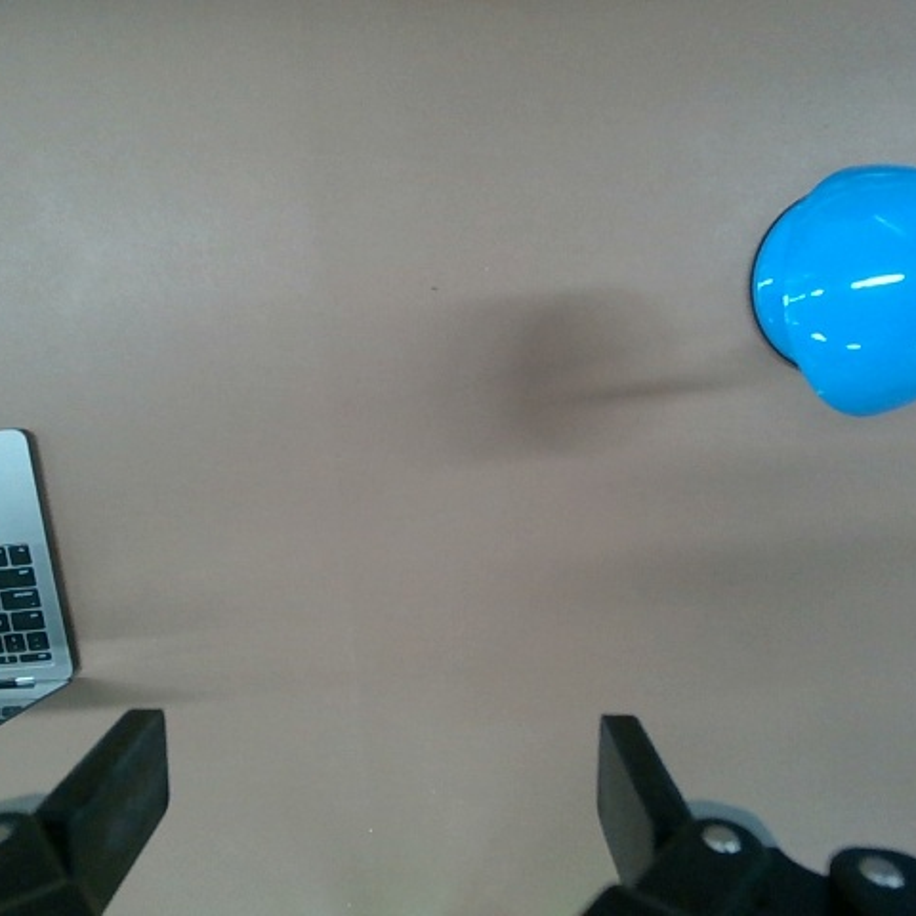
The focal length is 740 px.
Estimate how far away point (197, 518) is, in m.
0.593
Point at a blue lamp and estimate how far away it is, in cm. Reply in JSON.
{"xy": [897, 271], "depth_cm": 32.2}
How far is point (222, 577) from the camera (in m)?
0.602
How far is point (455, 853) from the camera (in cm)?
65.0
